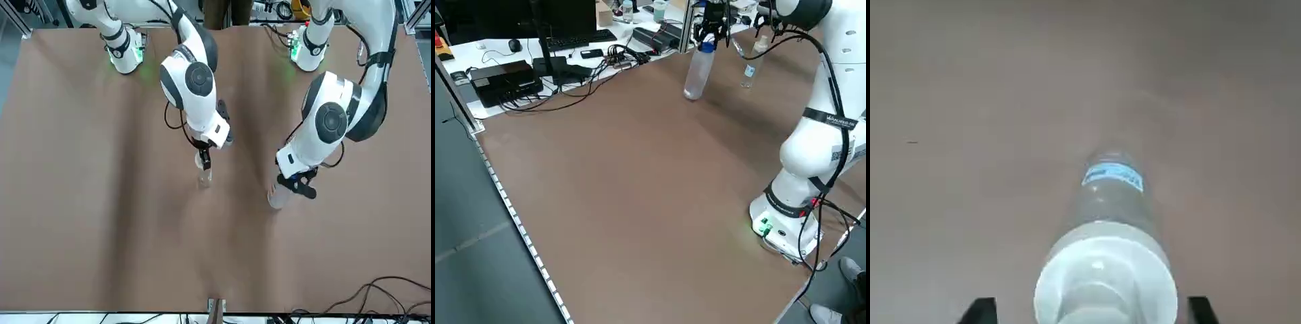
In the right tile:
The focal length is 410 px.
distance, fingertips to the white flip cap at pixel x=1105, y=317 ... 2.3 cm
